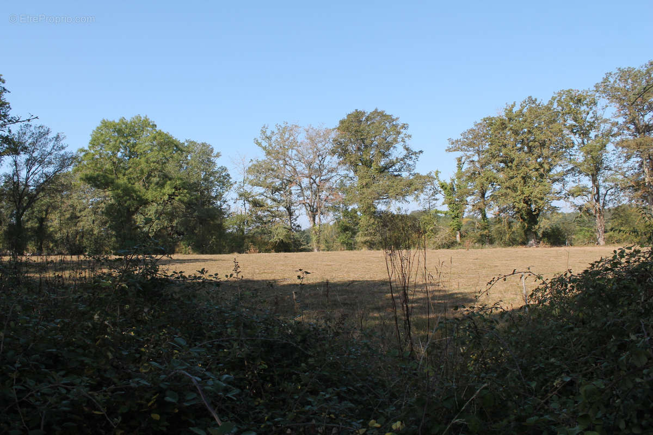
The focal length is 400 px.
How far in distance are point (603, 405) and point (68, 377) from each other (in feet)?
7.83

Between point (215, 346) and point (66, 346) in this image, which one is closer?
point (66, 346)

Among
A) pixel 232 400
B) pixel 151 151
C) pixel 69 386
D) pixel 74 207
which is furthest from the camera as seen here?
pixel 151 151

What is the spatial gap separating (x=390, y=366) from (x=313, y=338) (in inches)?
25.5

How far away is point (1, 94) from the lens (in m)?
13.0

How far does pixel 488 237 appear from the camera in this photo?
135ft

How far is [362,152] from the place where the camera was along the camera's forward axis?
4497cm

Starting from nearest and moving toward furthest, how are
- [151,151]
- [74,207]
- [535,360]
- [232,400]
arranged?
[232,400], [535,360], [74,207], [151,151]

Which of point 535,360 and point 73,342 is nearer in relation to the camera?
point 73,342

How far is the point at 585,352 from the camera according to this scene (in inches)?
107

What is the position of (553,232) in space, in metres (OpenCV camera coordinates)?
(21.68, 1.48, 38.06)

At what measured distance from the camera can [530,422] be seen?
5.63 feet

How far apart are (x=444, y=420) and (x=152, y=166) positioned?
39858 millimetres

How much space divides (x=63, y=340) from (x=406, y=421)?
76.7 inches

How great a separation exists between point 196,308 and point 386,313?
396 centimetres

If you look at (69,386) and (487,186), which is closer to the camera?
(69,386)

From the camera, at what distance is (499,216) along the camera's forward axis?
132 feet

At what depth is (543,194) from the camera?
3706 centimetres

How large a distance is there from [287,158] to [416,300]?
116ft

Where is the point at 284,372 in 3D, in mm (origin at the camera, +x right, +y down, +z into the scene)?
(-303, 1111, 2863)

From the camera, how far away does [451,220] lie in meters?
42.9

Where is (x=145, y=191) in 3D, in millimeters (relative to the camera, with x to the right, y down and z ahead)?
(-16866, -2409, 37188)

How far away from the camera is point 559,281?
407 centimetres
